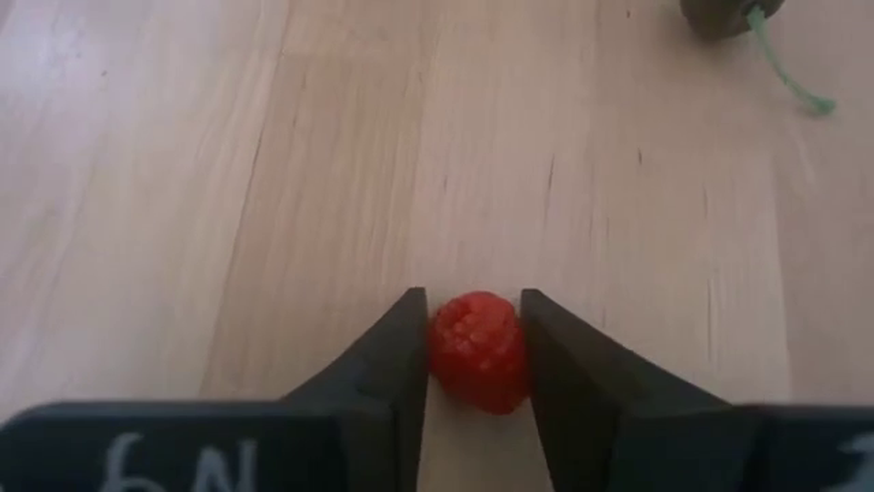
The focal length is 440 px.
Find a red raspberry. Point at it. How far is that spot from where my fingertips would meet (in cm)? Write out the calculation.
Where the fingertips would meet: pixel (478, 317), depth ≈ 10.9 cm
Red raspberry: pixel (478, 361), depth ≈ 8.6 cm
Forward = object depth − fingertip depth = 8.6 − 10.9 = -2.3 cm
Right of the fingertips ≈ -0.2 cm
Down from the fingertips ≈ 0.5 cm
Distance = √(forward² + right² + down²) = √((-2.3)² + (-0.2)² + 0.5²) = 2.4 cm
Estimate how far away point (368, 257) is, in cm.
10.0
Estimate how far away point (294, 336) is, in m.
0.097
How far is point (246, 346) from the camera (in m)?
0.097
